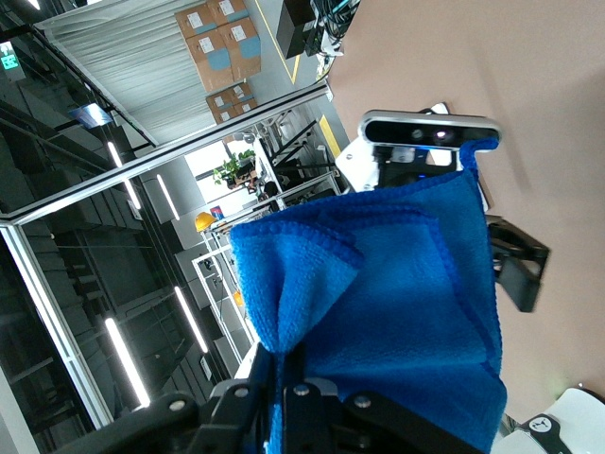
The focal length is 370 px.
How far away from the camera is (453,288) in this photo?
16.1 cm

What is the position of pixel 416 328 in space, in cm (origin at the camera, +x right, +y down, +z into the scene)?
(4.8, 4.3, 15.6)

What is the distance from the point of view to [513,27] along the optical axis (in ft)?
1.692

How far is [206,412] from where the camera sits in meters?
0.112

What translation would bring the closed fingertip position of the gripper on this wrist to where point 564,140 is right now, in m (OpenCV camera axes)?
(0.377, -0.184, 0.347)

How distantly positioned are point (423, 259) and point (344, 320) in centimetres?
4.4

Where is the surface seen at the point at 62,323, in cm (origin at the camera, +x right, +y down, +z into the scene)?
(-86.2, 34.0, 129.0)

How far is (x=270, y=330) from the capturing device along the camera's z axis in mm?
142

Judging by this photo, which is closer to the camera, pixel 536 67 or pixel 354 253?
pixel 354 253

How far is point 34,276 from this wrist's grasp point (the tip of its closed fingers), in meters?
1.456

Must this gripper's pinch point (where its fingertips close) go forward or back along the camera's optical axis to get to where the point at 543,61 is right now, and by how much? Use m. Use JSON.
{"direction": "forward", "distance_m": 0.330}

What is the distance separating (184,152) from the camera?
4.028 ft

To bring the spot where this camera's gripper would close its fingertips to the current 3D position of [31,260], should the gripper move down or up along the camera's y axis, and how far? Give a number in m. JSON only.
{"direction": "down", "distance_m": 0.054}

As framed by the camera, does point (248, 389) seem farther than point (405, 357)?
No

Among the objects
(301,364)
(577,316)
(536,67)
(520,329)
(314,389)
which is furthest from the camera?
(520,329)

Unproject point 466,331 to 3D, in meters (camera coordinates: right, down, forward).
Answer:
(0.069, 0.044, 0.156)

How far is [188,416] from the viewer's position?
0.106 meters

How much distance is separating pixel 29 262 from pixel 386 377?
1.508 meters

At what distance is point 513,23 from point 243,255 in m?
0.574

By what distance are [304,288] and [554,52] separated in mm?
532

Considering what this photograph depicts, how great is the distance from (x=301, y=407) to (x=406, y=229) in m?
0.088

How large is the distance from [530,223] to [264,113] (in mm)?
894

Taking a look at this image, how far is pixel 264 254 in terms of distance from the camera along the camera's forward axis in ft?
0.474

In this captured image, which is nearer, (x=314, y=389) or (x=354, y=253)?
(x=314, y=389)

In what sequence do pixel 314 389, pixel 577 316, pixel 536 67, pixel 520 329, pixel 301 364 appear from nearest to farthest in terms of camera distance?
pixel 314 389 → pixel 301 364 → pixel 536 67 → pixel 577 316 → pixel 520 329

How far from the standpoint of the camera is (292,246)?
0.470 feet

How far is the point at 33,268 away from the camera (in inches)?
50.57
